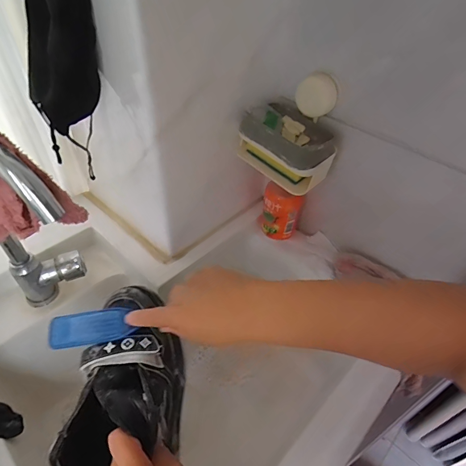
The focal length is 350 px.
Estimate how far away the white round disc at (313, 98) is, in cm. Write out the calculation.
Edge pixels: (316, 72), (316, 118)
Real span ≈ 6.6 cm
Span in pixels = 118 - 72 = 46 px
Distance = focal length · real span / span in pixels = 350 · 6.6 / 46 = 50.2 cm
